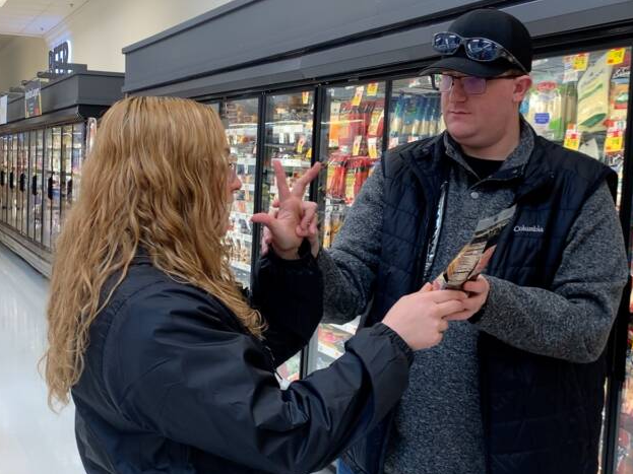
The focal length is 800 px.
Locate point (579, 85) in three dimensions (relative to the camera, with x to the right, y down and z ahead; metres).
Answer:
(0.91, -0.52, 2.69)

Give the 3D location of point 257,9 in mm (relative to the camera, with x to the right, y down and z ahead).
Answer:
(-322, -1258, 4462)

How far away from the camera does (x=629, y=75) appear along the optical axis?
90.6 inches

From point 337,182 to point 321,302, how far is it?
90.6 inches

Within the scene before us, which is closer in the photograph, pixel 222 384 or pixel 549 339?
pixel 222 384

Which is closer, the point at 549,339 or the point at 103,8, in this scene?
the point at 549,339

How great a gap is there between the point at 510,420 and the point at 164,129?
838 millimetres

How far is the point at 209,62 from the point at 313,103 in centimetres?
138

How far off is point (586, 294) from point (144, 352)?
2.78ft

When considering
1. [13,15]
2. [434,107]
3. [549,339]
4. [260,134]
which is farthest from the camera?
[13,15]

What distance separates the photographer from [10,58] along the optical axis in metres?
21.9

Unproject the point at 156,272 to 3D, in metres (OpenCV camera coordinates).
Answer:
(-0.25, 0.06, 1.31)

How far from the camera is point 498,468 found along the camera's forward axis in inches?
59.1

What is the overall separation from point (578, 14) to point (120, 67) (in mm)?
10301

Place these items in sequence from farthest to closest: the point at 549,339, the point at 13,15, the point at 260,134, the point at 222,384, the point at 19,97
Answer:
the point at 13,15 > the point at 19,97 > the point at 260,134 > the point at 549,339 > the point at 222,384

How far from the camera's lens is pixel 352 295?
175 cm

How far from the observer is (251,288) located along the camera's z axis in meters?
1.78

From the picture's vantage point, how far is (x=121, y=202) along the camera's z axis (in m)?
1.37

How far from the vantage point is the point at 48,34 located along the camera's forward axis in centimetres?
1718

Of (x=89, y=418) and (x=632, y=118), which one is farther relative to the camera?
(x=632, y=118)

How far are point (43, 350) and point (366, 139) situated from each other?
405 centimetres

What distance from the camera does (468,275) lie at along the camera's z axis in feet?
4.22

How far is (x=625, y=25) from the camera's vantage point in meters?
2.17
